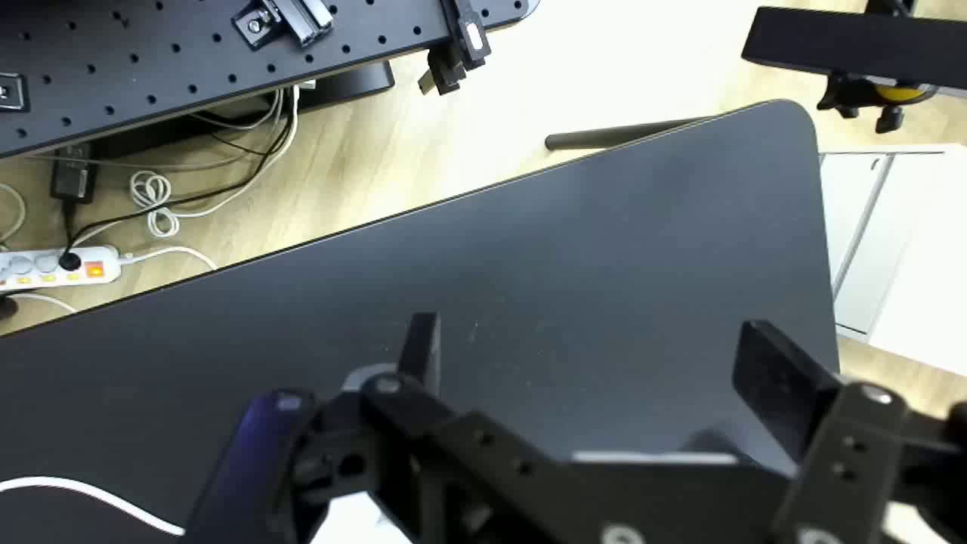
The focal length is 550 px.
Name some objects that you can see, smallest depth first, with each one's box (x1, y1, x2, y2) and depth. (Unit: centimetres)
white cable: [0, 477, 184, 536], 53.0 cm
white power strip: [0, 246, 121, 292], 112.1 cm
black power adapter: [50, 142, 97, 270], 114.1 cm
white cable: [129, 170, 181, 238], 122.0 cm
white cabinet: [822, 146, 967, 376], 129.0 cm

